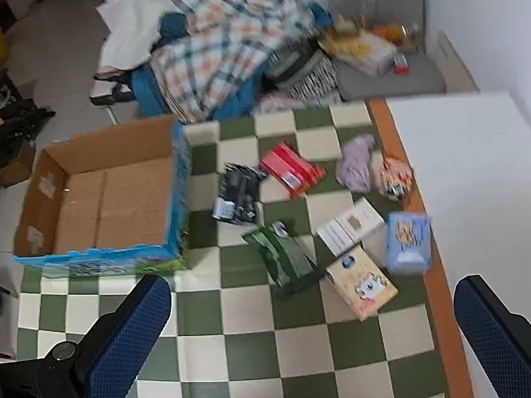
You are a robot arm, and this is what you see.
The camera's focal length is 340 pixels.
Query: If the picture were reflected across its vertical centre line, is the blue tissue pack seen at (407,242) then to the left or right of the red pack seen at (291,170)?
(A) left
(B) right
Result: (A) left
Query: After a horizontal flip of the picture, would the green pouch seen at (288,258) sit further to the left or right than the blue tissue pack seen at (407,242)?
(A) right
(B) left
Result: (A) right
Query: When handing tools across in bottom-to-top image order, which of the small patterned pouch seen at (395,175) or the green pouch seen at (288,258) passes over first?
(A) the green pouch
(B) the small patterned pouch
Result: (A) the green pouch
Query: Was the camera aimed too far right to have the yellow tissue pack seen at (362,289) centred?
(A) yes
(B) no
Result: (B) no
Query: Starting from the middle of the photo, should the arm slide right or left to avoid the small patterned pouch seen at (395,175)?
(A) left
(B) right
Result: (A) left
